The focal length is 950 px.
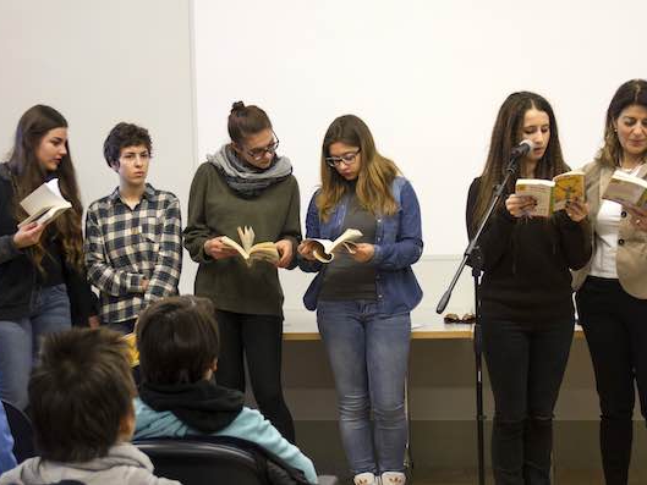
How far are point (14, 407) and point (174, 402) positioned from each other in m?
0.77

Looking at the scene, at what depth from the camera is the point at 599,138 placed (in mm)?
4294

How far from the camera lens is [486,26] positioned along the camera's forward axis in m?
4.38

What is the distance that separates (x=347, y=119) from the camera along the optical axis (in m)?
3.58

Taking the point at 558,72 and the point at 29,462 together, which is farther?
the point at 558,72

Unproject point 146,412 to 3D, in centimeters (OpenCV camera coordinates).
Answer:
(-37, 36, 201)

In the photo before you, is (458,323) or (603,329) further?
(458,323)

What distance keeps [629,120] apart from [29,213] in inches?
82.8

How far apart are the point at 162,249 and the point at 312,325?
0.85 meters

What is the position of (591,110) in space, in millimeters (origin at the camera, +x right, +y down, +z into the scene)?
(1211, -597, 4302)

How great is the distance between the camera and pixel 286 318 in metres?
4.49

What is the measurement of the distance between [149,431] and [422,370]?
9.03ft

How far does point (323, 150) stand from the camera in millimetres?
3612

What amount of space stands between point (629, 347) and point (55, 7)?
3.21 m

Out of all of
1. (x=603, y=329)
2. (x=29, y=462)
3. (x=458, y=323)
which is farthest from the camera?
(x=458, y=323)

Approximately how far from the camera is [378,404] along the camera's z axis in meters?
3.59

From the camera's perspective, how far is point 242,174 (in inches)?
143

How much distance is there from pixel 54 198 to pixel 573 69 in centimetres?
237

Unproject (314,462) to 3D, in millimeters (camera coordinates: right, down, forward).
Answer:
(-41, 1058, 4587)

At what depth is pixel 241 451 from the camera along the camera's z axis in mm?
1871

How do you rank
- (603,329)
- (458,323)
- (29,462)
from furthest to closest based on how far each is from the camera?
(458,323)
(603,329)
(29,462)

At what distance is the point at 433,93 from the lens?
4.44 metres

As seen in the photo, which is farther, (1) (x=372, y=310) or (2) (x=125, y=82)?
(2) (x=125, y=82)
